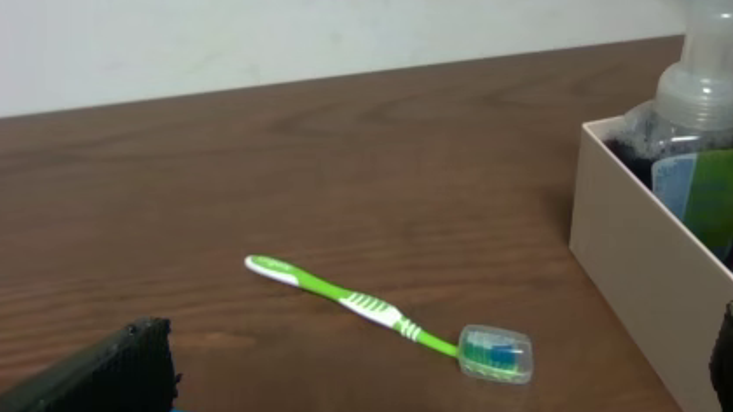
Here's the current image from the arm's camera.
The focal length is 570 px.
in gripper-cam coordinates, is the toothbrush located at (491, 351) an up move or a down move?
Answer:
down
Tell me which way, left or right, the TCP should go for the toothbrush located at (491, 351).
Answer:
right
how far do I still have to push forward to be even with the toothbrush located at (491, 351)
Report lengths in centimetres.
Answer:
13.2cm
